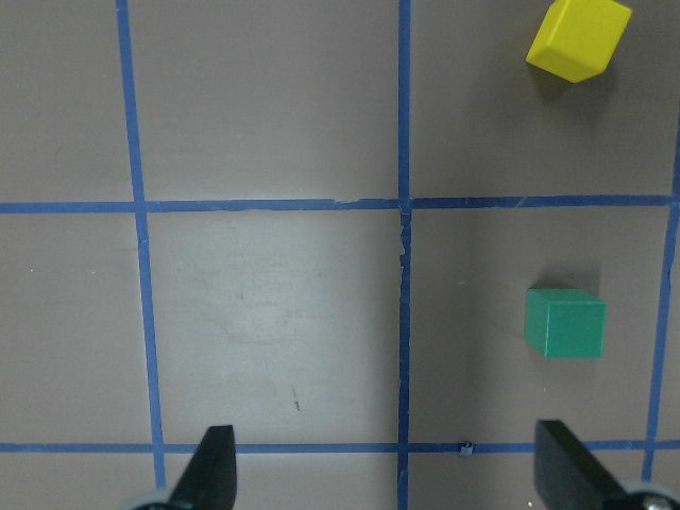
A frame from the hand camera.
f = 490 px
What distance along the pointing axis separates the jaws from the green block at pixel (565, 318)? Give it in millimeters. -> The green block at pixel (565, 318): 246 millimeters.
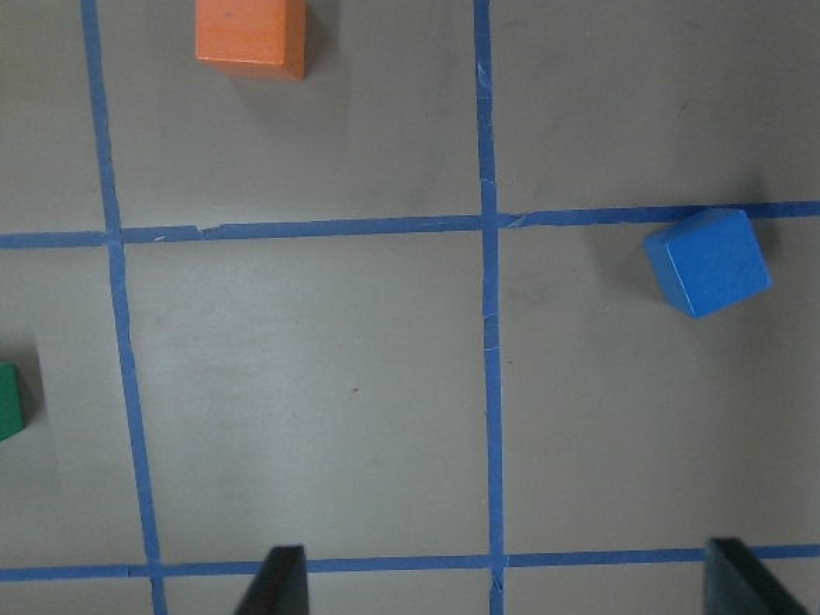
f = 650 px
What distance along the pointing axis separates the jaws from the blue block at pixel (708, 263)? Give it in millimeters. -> The blue block at pixel (708, 263): 224 millimeters.
